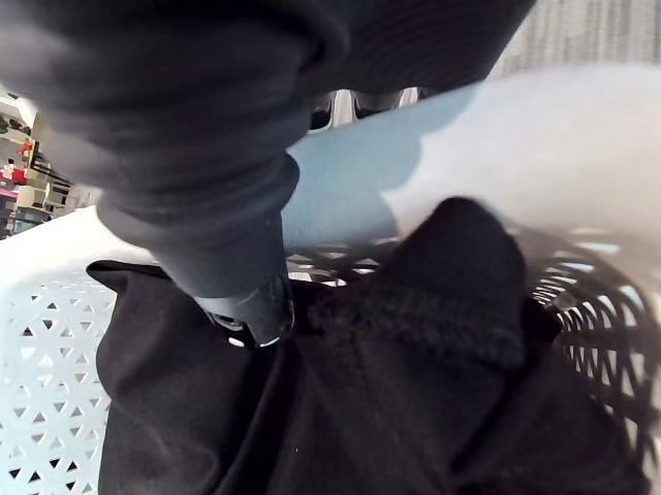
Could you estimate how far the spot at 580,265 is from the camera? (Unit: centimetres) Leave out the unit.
7.8
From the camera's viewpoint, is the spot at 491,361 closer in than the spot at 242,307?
Yes
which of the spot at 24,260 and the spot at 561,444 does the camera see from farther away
spot at 24,260
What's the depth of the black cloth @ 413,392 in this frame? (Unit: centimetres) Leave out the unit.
5.5
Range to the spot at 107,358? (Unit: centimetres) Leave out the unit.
11.4
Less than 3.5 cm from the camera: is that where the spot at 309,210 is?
No
